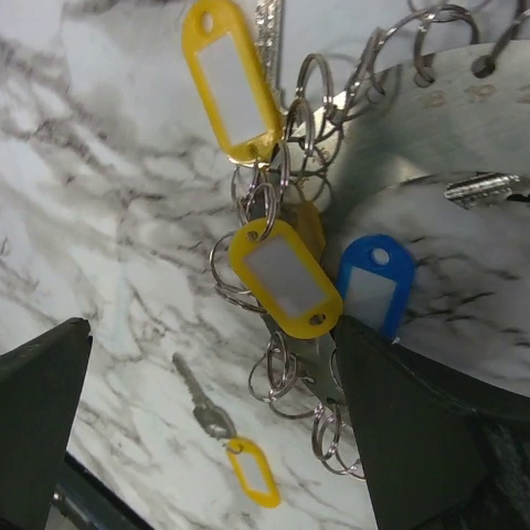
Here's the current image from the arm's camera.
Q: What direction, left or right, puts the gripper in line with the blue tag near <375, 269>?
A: right
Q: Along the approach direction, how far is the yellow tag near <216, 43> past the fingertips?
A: roughly 2.1 inches
